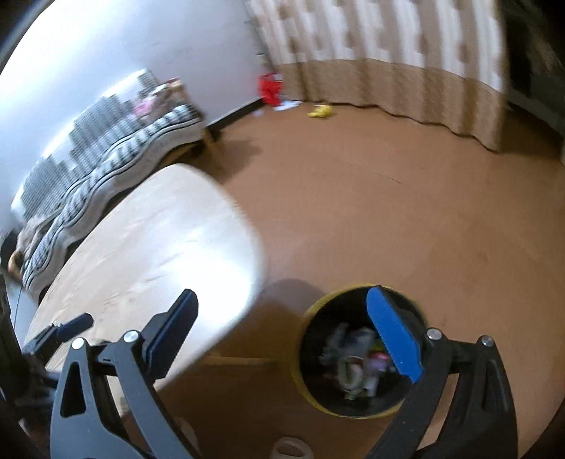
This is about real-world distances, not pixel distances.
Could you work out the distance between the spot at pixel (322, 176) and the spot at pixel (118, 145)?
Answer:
Approximately 1.364 m
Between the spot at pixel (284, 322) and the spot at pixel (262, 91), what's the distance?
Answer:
Approximately 2.121 m
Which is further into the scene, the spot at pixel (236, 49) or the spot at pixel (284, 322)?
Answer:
The spot at pixel (236, 49)
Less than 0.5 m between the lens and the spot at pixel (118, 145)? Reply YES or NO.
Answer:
NO
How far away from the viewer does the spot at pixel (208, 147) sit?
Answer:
Approximately 1.218 m
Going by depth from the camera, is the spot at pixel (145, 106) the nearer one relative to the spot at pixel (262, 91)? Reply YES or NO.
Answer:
YES
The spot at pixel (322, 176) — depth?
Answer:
Approximately 1.005 m
